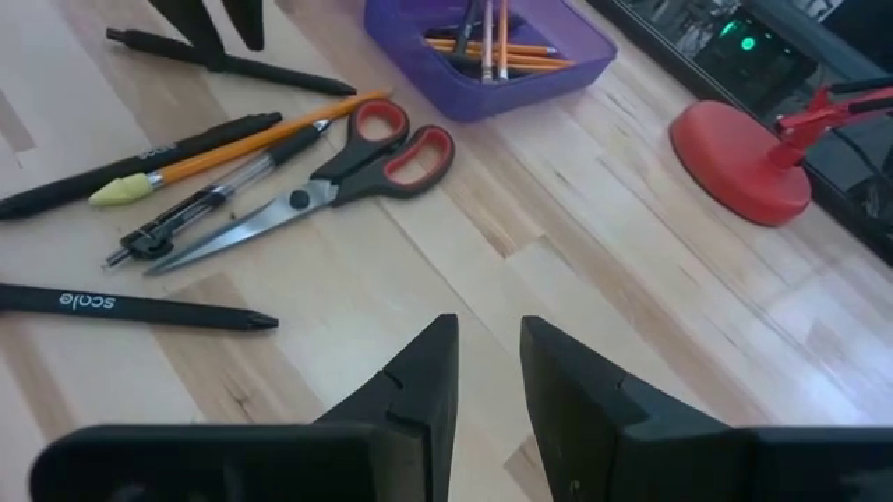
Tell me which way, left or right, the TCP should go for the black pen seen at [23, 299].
Easy: left.
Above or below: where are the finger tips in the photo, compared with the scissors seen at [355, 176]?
In the photo, the finger tips are below the scissors seen at [355, 176].
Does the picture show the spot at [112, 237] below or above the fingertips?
The spot at [112, 237] appears above the fingertips in the picture.
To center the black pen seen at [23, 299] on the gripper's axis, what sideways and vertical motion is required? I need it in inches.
Go 6.9 in to the left and 0.8 in down.
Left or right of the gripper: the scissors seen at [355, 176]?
Left, judging by the image.
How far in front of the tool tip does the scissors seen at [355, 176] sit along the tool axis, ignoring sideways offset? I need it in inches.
I'd say 6.7 in.
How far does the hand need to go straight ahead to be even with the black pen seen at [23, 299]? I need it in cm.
6.0 cm along the approach axis.
